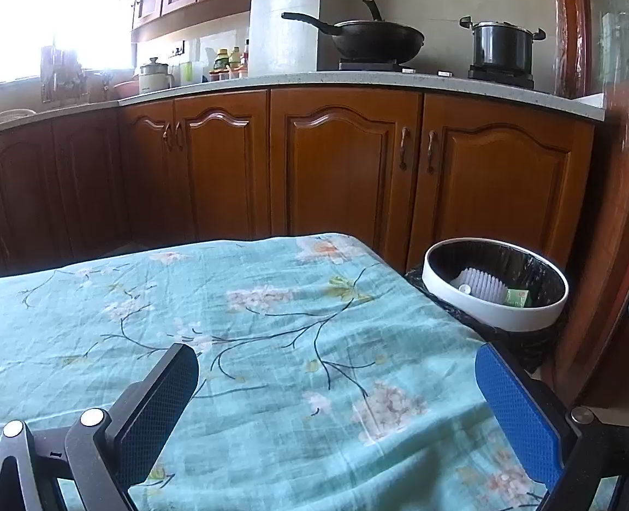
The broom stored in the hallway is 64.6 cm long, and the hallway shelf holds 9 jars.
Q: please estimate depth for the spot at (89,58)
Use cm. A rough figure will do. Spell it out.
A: One hundred thirty-five centimetres.
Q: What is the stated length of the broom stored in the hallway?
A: The stated length of the broom is 64.6 cm.
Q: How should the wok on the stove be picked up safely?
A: It should be lifted by its handle, after checking that the pan is not hot.
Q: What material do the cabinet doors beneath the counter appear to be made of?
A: The cabinet doors appear to be made of varnished wood.
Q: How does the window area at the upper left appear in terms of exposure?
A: Overexposed and very bright.
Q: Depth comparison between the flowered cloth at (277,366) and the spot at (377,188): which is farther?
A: The spot at (377,188).
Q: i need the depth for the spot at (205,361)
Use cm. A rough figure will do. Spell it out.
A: Twenty-eight centimetres.
